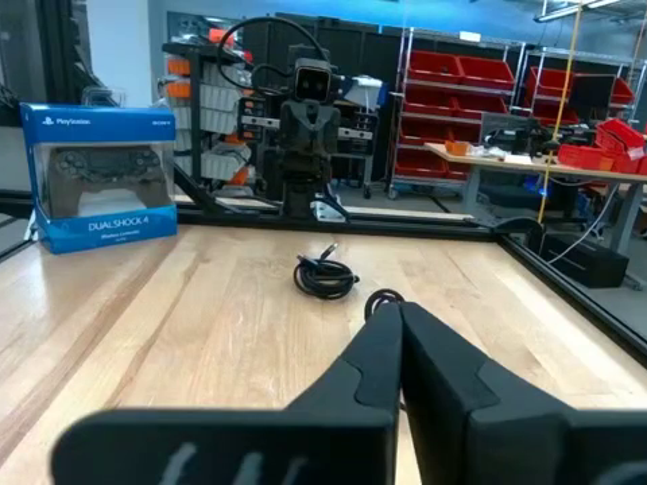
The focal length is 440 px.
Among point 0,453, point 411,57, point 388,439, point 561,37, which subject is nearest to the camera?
point 388,439

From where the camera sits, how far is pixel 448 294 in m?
0.547

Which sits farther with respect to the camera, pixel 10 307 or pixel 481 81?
pixel 481 81

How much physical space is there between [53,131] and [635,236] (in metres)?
4.537

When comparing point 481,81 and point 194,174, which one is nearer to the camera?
point 194,174

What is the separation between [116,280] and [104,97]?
30.3 centimetres

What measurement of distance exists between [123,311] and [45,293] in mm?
99

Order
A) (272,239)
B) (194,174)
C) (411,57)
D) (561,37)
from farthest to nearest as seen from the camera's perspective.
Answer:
(561,37), (411,57), (194,174), (272,239)

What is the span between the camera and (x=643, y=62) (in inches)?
183.40

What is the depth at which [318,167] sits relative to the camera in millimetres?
715

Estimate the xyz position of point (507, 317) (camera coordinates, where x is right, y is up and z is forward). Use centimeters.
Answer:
(21.8, -8.8, 49.8)

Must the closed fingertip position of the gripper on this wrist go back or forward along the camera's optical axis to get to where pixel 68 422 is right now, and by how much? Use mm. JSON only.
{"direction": "forward", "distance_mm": 204}

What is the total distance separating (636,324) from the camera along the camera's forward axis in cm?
223.4

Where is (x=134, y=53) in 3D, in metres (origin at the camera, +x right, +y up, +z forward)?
(-2.050, 2.062, 4.854)

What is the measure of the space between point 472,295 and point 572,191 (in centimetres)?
376.7

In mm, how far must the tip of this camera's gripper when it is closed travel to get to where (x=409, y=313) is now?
13

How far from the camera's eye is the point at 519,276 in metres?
0.617

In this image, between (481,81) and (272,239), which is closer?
(272,239)

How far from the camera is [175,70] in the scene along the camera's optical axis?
8.442ft

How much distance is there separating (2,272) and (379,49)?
3.978 meters

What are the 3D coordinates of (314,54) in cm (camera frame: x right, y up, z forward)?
(-1.1, 26.6, 61.6)

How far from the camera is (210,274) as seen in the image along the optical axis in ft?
1.832

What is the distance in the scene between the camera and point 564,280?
22.66 inches

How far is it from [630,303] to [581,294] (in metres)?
2.472

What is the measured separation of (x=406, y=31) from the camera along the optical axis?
3.868 meters

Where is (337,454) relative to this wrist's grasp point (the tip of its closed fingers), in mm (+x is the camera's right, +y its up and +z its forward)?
(-17, 2, -73)

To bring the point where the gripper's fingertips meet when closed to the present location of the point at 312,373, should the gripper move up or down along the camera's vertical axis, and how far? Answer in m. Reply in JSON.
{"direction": "down", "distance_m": 0.096}
